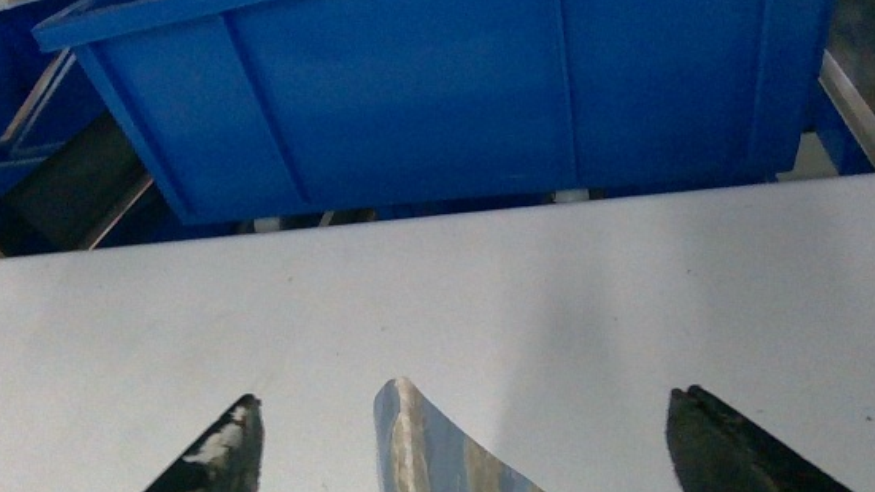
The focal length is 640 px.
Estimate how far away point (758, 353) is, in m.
0.269
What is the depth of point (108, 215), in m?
0.597
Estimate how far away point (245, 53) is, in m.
0.388
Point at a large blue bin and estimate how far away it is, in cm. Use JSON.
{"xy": [369, 42], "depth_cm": 36.6}
